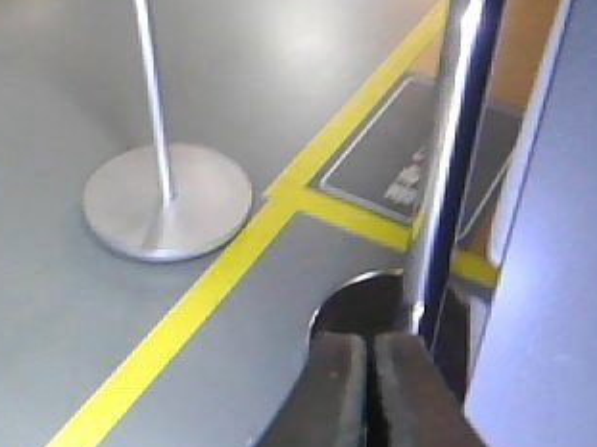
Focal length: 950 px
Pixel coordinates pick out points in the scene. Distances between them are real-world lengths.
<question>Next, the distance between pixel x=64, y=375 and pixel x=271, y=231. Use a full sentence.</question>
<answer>The straight-line distance between pixel x=64, y=375 and pixel x=271, y=231 is 0.40 m.</answer>
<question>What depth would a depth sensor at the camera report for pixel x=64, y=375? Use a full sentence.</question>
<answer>Along the camera's viewing axis, pixel x=64, y=375 is 1.34 m out.</answer>
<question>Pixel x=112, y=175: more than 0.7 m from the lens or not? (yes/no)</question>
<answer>yes</answer>
